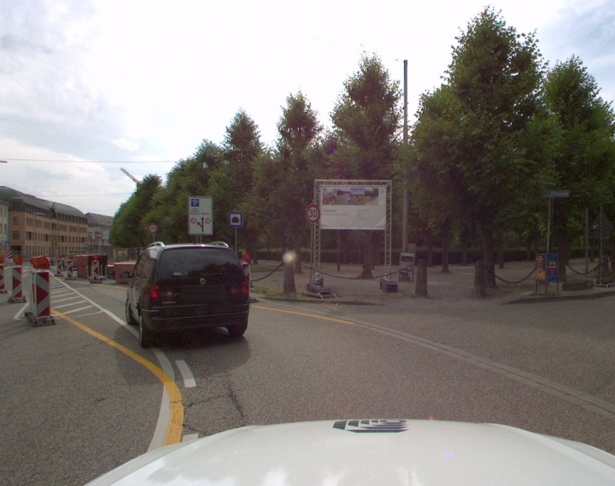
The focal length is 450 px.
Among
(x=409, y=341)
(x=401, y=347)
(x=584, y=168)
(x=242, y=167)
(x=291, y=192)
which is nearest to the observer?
(x=401, y=347)

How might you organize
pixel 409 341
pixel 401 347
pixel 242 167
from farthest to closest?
pixel 242 167, pixel 409 341, pixel 401 347

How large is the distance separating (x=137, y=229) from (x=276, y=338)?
65269 millimetres

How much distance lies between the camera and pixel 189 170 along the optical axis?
127 ft

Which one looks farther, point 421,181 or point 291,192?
point 291,192

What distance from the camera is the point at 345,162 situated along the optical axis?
64.8ft

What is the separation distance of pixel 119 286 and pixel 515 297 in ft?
59.5

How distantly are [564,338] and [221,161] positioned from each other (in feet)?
115

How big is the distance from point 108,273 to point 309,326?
2331 cm

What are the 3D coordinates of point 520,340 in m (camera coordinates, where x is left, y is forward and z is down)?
(-3.55, 7.00, 1.59)

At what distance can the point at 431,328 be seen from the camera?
27.4ft

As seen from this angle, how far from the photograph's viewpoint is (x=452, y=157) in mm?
13639

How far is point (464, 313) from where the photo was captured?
1023 cm

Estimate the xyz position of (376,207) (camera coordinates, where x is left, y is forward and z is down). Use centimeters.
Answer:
(-254, 1579, -123)

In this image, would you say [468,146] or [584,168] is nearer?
[468,146]

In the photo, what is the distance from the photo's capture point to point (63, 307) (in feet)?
47.4

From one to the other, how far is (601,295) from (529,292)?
2260 millimetres

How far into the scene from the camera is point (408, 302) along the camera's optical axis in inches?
503

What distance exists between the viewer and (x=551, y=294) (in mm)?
13102

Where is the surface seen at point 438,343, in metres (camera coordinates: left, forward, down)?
(-2.14, 6.97, 1.60)

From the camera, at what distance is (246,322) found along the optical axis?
24.6 feet

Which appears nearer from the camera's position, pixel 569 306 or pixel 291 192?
pixel 569 306

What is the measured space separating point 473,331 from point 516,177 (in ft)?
23.2
